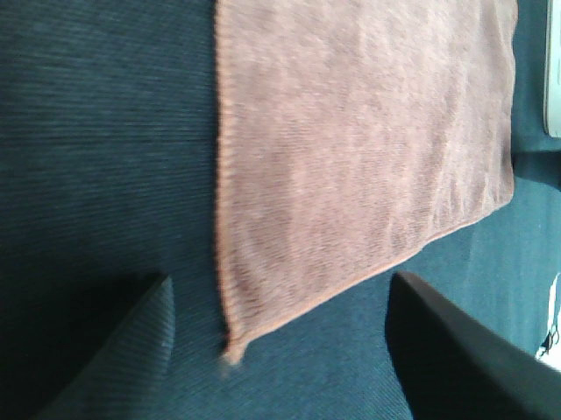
Query: The surface at (301, 33) or the towel at (351, 149), farther from camera? Reply in plain English.
Result: Of the surface at (301, 33) and the towel at (351, 149), the one sitting further away is the towel at (351, 149).
Query: Is the surface at (102, 339) nearer the camera than the surface at (325, 50) is?
Result: yes
Query: Say the depth of the surface at (507, 356). I need it in metres. Reply in plain English.
Result: The camera is separated from the surface at (507, 356) by 0.078m.
Query: Can you tell how far the surface at (159, 220) is from the camera, in metres? Reply in plain English.
Result: The scene depth at the surface at (159, 220) is 0.120m.
Query: Distance of the surface at (208, 241) from the lens, in metres? Reply in plain English.
Result: The camera sees the surface at (208, 241) at a depth of 0.134m.
Query: What's the camera's distance to the surface at (493, 354), in metres? Reply in plain English.
Result: From the viewpoint of this photo, the surface at (493, 354) is 0.078m away.
